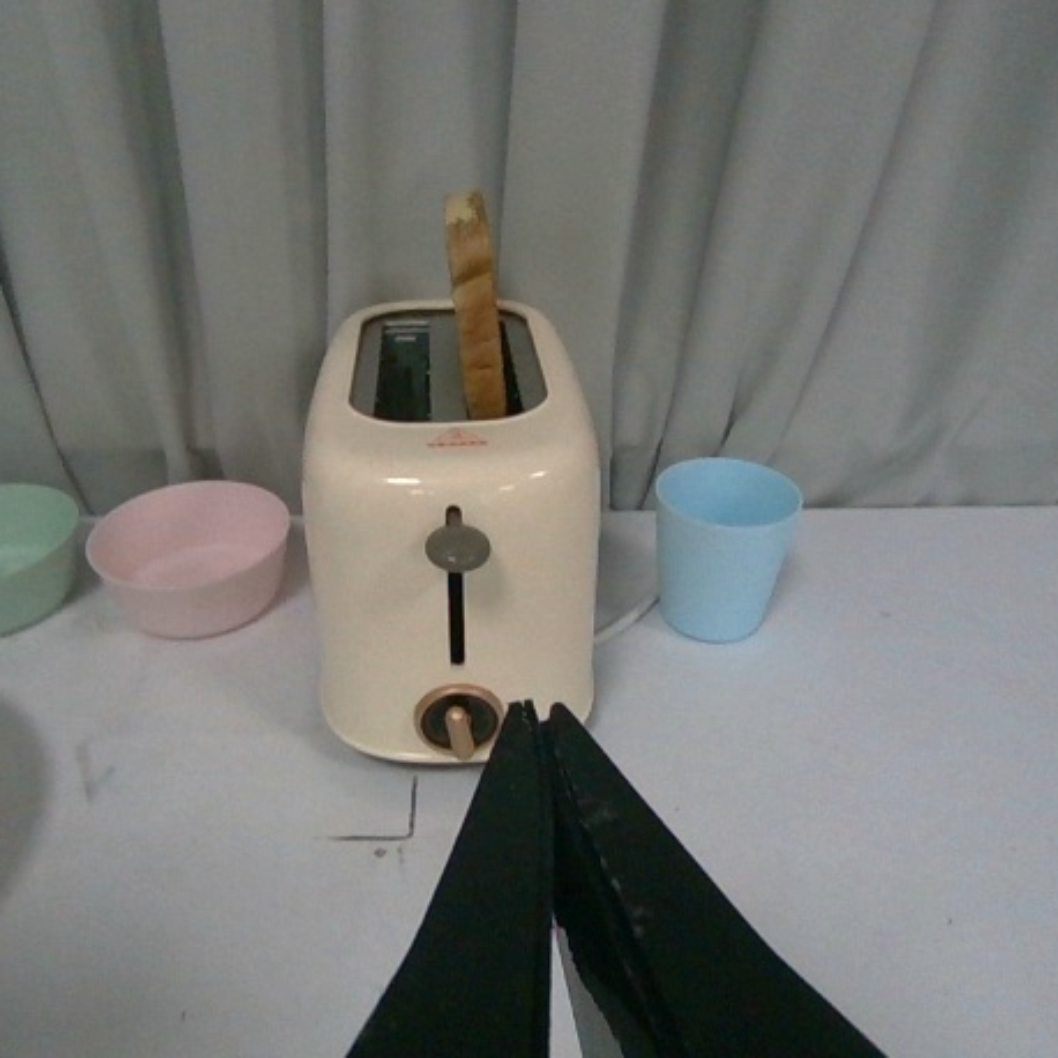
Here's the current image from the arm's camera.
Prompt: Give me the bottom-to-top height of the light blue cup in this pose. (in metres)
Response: I'd say 0.081 m.

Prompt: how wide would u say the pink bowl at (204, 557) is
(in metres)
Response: Approximately 0.114 m.

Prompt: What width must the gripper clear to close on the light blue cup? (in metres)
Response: I'd put it at 0.064 m.

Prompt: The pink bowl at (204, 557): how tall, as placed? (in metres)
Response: I'd say 0.044 m.

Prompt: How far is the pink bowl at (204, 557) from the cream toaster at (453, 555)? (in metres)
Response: I get 0.290 m.

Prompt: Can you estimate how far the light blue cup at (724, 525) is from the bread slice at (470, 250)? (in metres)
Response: That's roughly 0.233 m.

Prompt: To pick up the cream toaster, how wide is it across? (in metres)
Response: 0.121 m wide.

